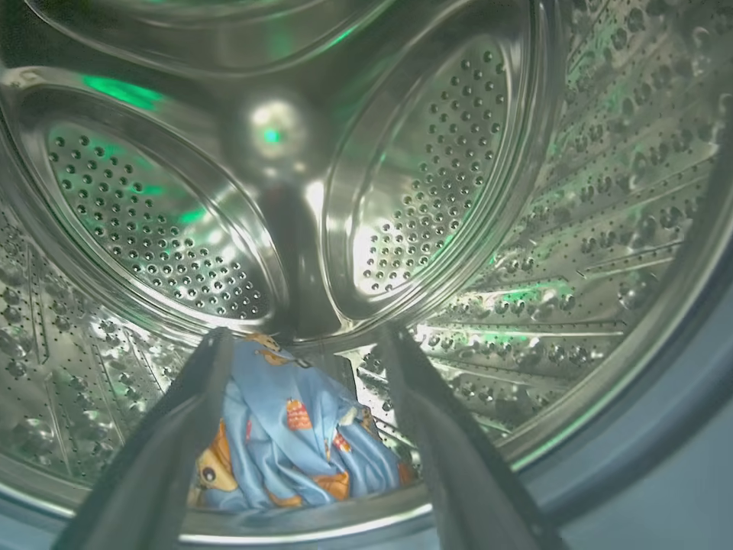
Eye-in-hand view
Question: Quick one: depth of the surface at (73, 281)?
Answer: 33.6 centimetres

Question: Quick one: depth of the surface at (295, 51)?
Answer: 32.0 centimetres

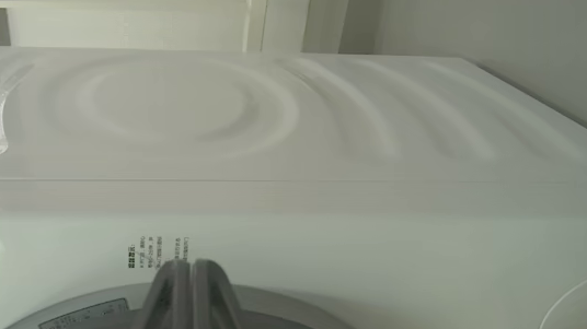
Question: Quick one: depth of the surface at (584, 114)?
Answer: 68.4 centimetres

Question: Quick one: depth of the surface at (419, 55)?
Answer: 103.8 centimetres

